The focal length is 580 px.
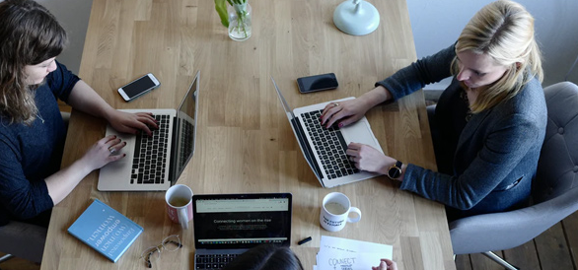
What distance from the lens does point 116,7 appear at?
2.18 meters

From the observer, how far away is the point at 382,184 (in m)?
1.74

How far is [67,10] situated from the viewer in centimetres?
246

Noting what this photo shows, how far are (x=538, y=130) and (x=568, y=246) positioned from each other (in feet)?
3.85

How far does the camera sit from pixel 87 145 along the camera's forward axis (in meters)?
1.78

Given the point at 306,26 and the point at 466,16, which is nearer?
the point at 306,26

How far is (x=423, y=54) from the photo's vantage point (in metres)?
2.84

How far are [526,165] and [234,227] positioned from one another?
84 cm

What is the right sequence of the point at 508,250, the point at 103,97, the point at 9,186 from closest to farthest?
1. the point at 9,186
2. the point at 103,97
3. the point at 508,250

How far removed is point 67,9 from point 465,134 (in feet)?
5.60

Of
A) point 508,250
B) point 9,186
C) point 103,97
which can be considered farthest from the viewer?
point 508,250

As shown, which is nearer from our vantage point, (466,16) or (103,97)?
(103,97)

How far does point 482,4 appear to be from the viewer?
2.56 meters

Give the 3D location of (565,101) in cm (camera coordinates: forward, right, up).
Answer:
(185, 83, 10)

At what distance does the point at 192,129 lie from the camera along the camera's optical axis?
1.78m

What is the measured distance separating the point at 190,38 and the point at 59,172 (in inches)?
27.9

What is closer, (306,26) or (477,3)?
(306,26)

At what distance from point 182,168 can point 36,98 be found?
1.61ft

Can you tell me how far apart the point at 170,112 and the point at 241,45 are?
39 cm

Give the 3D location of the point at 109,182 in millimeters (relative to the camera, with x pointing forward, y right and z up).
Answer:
(1677, -526, -140)

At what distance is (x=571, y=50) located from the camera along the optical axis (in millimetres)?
2807

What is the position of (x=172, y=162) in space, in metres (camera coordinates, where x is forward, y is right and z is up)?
(1.73, -0.35, -0.08)

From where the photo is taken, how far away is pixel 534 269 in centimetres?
248
